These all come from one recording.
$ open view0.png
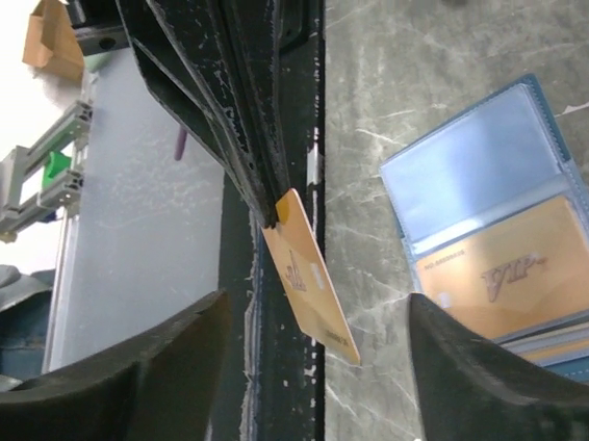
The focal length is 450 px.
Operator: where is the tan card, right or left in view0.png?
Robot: Right
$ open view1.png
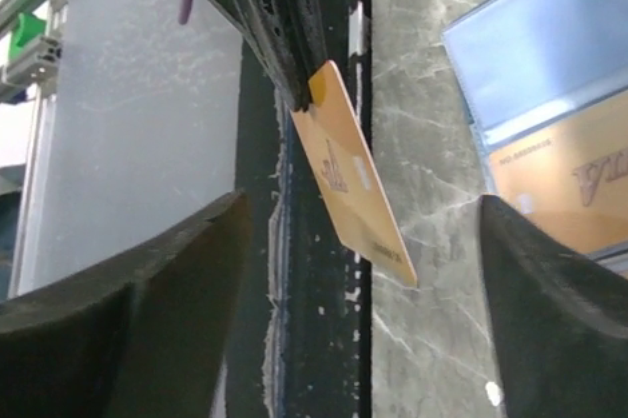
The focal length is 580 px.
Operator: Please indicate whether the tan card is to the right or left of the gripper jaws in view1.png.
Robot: Right
